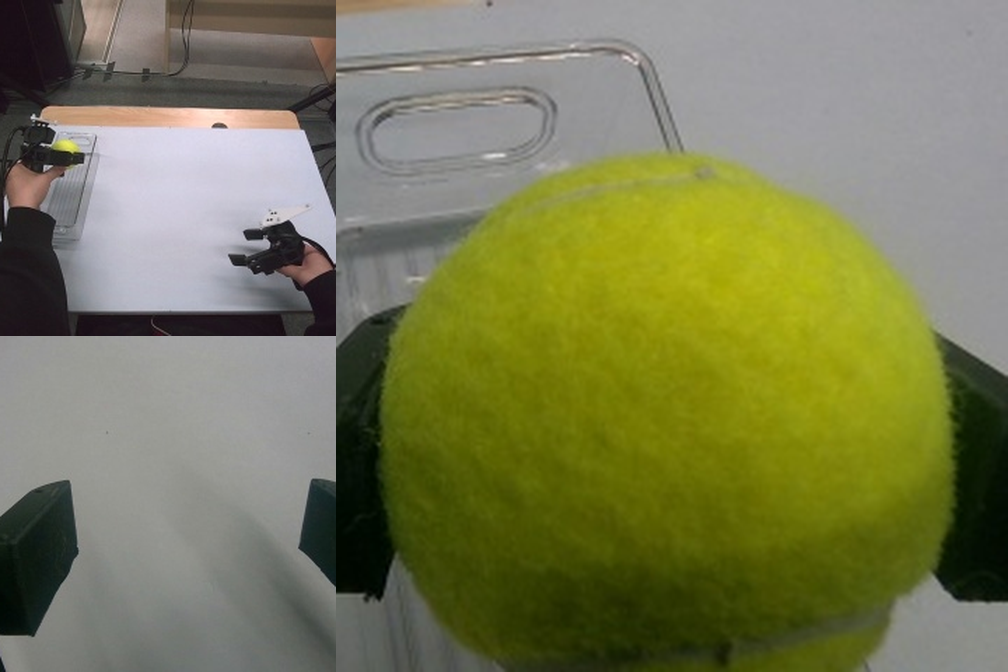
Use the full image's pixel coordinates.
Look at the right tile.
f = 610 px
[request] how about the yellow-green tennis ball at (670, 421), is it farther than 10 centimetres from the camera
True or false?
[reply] False.
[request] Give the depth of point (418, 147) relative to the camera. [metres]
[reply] 0.215 metres from the camera.
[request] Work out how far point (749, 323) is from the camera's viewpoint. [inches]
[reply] Point (749, 323) sits about 2.4 inches away.
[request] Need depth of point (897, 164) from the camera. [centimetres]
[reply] I'd say 28.1 centimetres.
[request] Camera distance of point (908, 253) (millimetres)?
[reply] The camera is 266 millimetres from point (908, 253).
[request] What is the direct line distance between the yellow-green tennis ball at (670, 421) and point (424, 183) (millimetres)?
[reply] Approximately 183 millimetres.
